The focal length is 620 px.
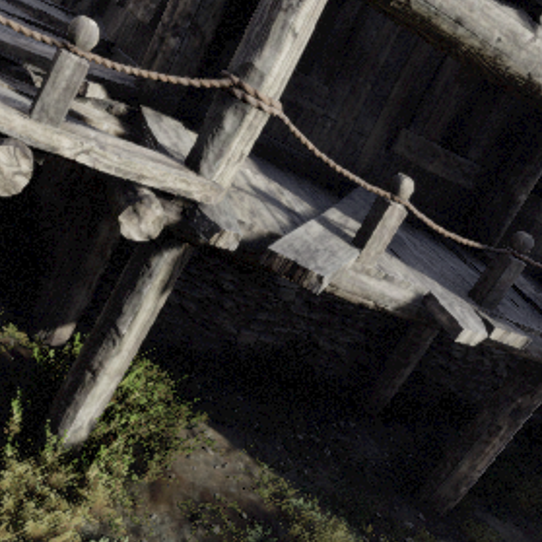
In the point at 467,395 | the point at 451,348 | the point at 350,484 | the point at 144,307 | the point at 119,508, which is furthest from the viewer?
the point at 467,395

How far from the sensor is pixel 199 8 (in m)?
5.99

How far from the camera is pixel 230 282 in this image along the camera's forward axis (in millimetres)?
7765

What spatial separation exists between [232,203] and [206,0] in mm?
2222

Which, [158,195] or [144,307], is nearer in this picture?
[158,195]

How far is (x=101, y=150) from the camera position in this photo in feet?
13.4

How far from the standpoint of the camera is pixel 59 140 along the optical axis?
395cm

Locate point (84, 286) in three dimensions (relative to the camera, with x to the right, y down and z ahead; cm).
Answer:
(-215, 18, 681)

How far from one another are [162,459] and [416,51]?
531cm

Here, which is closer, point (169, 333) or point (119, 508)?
point (119, 508)

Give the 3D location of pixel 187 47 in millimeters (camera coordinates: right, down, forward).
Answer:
(-861, -2164, 6099)

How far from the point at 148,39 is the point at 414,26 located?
126 inches

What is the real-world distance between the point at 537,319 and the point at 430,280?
64.1 inches

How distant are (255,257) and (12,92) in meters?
2.48

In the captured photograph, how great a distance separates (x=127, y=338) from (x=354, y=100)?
13.4ft

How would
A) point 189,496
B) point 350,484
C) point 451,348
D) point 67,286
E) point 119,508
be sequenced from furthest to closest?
1. point 451,348
2. point 350,484
3. point 67,286
4. point 189,496
5. point 119,508

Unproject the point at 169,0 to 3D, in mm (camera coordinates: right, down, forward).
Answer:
(-1028, -2613, 6081)

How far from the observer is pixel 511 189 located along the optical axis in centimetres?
844

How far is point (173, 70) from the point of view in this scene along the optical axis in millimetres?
6126

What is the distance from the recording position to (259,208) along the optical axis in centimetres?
535

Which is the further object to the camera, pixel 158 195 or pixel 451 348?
pixel 451 348

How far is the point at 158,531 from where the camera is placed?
544 centimetres

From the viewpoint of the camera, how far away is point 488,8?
505 centimetres
